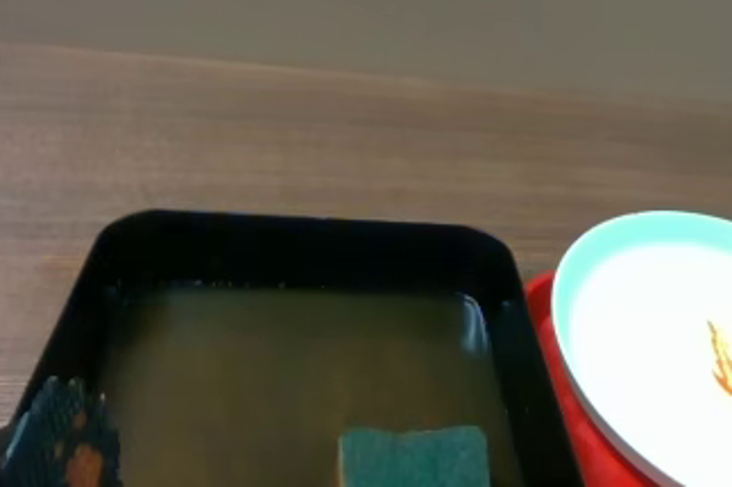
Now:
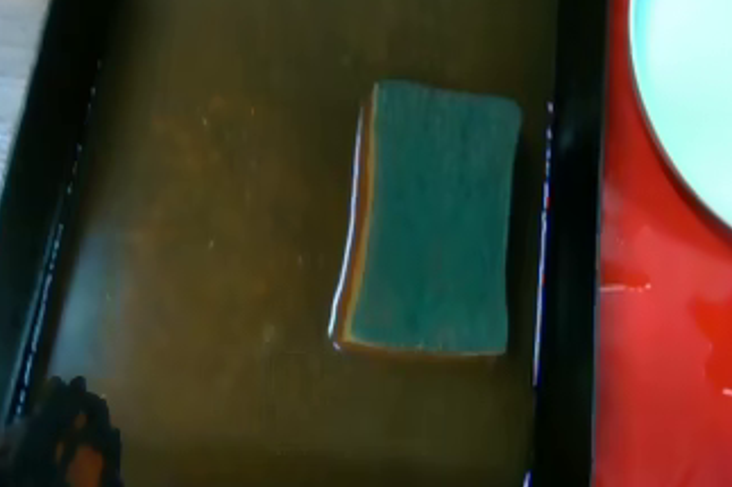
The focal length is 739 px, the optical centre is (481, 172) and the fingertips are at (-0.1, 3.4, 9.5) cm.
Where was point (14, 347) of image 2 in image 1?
out of view
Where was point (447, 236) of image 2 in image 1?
out of view
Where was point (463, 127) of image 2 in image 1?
[432, 459]
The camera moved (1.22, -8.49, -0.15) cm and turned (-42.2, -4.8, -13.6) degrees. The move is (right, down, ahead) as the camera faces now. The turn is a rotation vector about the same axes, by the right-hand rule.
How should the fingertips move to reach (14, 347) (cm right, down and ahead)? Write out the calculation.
In image 1: out of view, so can't triangulate
Estimated depth ≈ 22.5 cm
Right of the camera ≈ -14.4 cm
Down from the camera ≈ 5.4 cm
Offset = (right, down, depth) - fingertips = (-14.4, 5.4, 22.5) - (-0.1, 3.4, 9.5) = (-14.3, 2.0, 13.0) cm
Between the fingers? no
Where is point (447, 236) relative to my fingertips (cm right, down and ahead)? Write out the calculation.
In image 1: out of view, so can't triangulate
Estimated depth ≈ 24.7 cm
Right of the camera = (x - centre x) * depth / focal length = (447 - 481) * 24.7 / 739 = -1.1 cm
Down from the camera = (y - centre y) * depth / focal length = (236 - 172) * 24.7 / 739 = 2.1 cm
Offset = (right, down, depth) - fingertips = (-1.1, 2.1, 24.7) - (-0.1, 3.4, 9.5) = (-1.0, -1.3, 15.2) cm
Between the fingers? no
